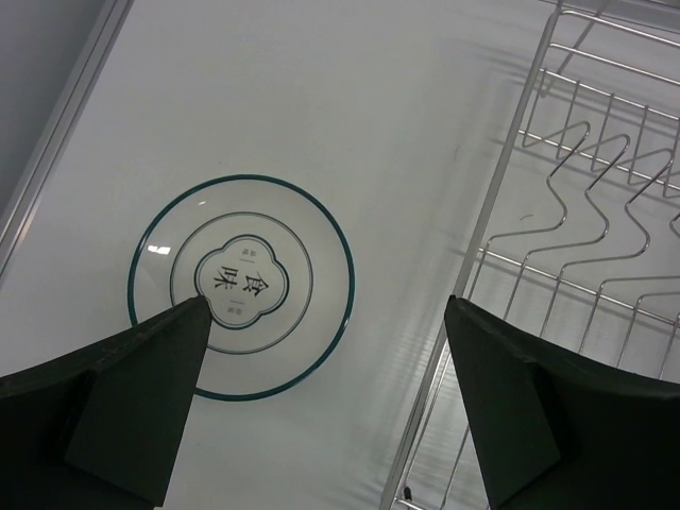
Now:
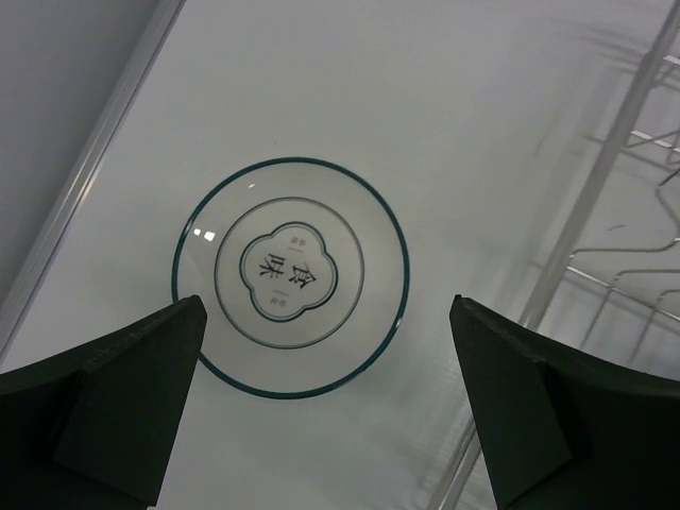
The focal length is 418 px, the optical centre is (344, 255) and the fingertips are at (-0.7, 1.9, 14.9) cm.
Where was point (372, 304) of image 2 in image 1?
[321, 306]
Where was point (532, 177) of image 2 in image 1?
[450, 177]
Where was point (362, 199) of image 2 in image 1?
[306, 210]
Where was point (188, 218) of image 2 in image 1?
[140, 237]
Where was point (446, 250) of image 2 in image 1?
[384, 249]
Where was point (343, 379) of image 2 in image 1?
[298, 378]
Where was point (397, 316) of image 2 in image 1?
[345, 316]
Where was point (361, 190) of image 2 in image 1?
[305, 202]
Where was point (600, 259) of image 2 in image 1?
[513, 242]
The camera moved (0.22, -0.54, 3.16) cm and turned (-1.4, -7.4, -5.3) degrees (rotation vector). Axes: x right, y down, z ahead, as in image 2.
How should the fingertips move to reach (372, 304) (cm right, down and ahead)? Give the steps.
Same point in image 1: (321, 306)
Lens distortion: small
With the camera's turn undone = (321, 306) rotated by (1.4, 7.4, 5.3) degrees = (371, 296)
Shift in y = 296 - 304 = -8 px, too small to triangulate
Depth by eye ≈ 31.4 cm
Right of the camera = (x - centre x) · depth / focal length = (372 - 344) · 31.4 / 418 = 2.1 cm
Down from the camera = (y - centre y) · depth / focal length = (304 - 255) · 31.4 / 418 = 3.7 cm
From the fingertips = (right, down, depth) - fingertips = (2.1, 3.7, 31.4) - (-0.7, 1.9, 14.9) = (2.8, 1.8, 16.5) cm
Between the fingers? no
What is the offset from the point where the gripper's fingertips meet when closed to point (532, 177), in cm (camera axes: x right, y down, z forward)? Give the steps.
Same point in image 1: (450, 177)
Lens distortion: small, but there's too little parallax to triangulate reliably
Depth by eye ≈ 32.2 cm
Right of the camera ≈ 14.7 cm
Down from the camera ≈ -6.0 cm
From the fingertips = (right, down, depth) - fingertips = (14.7, -6.0, 32.2) - (-0.7, 1.9, 14.9) = (15.4, -7.9, 17.3) cm
Between the fingers? no
